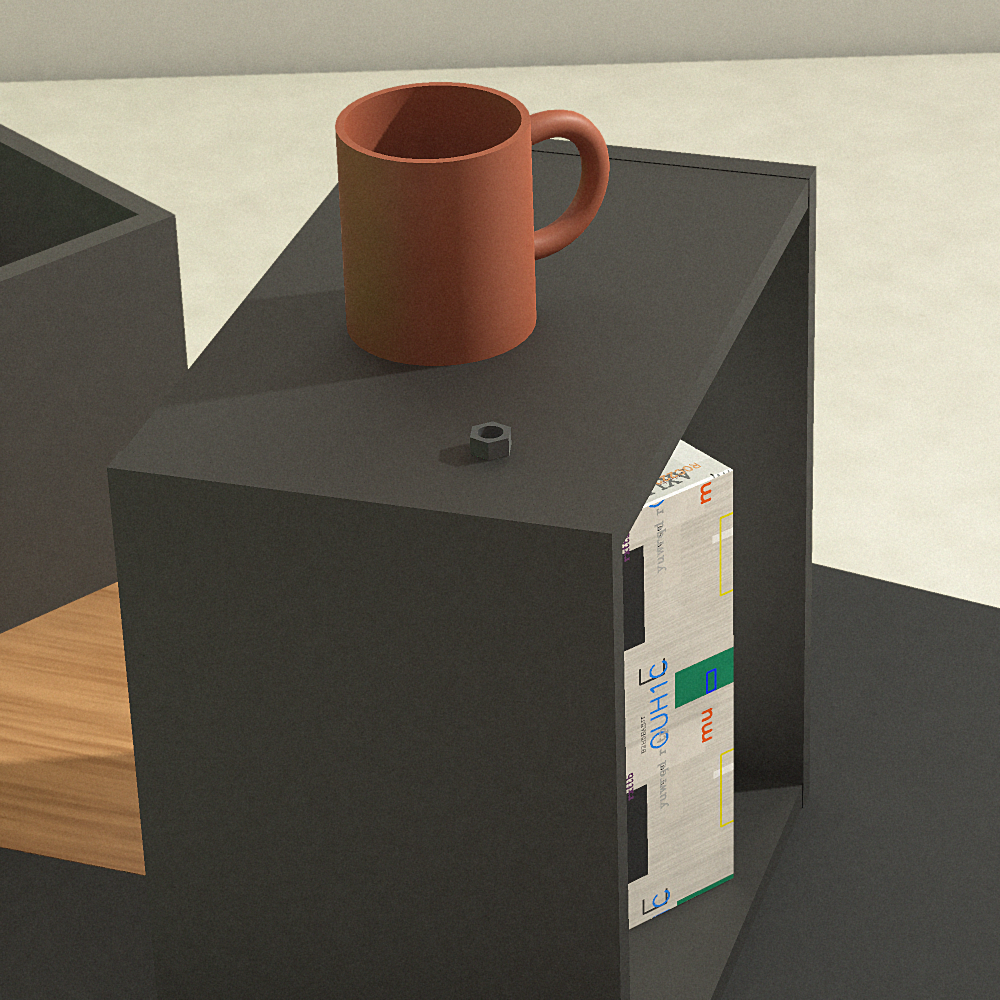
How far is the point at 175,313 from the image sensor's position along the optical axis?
67.30 inches

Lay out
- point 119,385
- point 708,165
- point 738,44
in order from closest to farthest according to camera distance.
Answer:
point 708,165 → point 119,385 → point 738,44

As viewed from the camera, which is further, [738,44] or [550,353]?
[738,44]

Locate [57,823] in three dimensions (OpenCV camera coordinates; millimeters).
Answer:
(-184, 134, 1579)

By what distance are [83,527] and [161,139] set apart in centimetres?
272.6

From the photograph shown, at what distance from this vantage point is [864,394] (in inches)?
150.33

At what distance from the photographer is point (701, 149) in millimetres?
4334

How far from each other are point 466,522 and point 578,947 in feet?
0.545

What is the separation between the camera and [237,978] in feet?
4.421

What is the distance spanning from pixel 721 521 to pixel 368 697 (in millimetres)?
210

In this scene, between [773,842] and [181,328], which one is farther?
[181,328]

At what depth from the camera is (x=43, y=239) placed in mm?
1763

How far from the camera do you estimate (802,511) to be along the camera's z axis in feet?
4.929

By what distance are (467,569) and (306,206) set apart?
303.3 centimetres

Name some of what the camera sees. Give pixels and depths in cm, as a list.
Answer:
- mug (450, 218): 128.2 cm

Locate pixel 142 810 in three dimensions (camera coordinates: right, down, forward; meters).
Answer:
(-0.124, 0.108, 1.323)

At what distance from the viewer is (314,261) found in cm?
138.3

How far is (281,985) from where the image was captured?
134.3 cm
